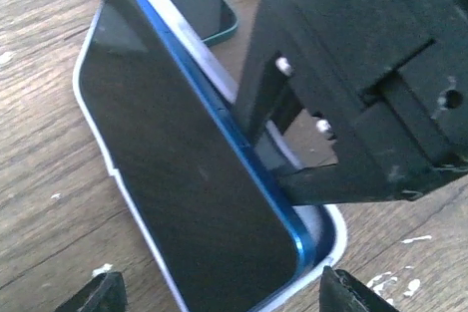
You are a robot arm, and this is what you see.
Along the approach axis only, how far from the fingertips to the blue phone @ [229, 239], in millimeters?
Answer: 37 mm
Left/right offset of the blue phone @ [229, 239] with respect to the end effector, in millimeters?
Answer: Right: 2 mm
